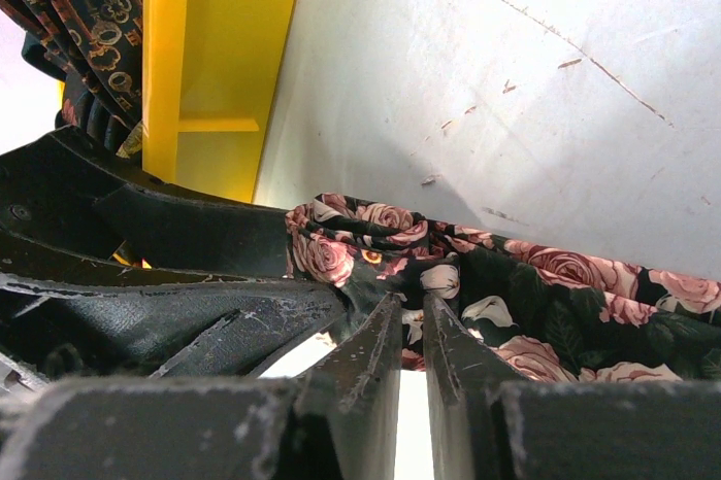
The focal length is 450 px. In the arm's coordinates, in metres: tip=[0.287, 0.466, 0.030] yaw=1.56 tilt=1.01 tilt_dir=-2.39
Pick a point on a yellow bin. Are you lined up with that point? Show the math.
Yellow bin: pixel (214, 40)
Going straight down, the gripper lands at: (411, 300)
Gap right in the image ≈ -0.094 m
Gap up in the image ≈ 0.095 m
Image right, in the arm's axes = (cos(yaw), sin(yaw)) = (cos(1.56), sin(1.56)) = (0.011, 1.000)
Image up, in the arm's axes = (-sin(yaw), cos(yaw)) = (-1.000, 0.011)
Move = gap right × image right + gap up × image up = -0.094 × (0.011, 1.000) + 0.095 × (-1.000, 0.011) = (-0.096, -0.093) m
New position = tip + move = (0.287, 0.466) + (-0.096, -0.093) = (0.191, 0.373) m
Length of the move = √((-0.096)² + (-0.093)²) = 0.134 m
Lined up (within 0.02 m)? 0.134 ≥ 0.02, so no
